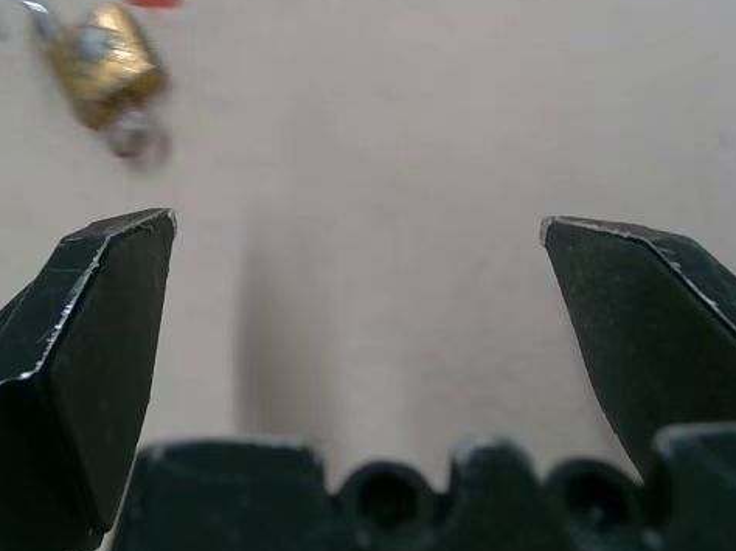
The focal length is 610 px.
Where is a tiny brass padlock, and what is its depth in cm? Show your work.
Location: (101, 59)
Edges: (53, 70), (118, 4)
Span in pixels = √((118 − 53)² + (70 − 4)²) = 93 px
Real span ≈ 2.3 cm
Distance = focal length × real span / span in pixels = 610 × 2.3 / 93 = 15.1 cm
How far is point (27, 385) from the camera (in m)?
0.056
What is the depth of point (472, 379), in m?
0.110
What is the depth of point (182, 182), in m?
0.138
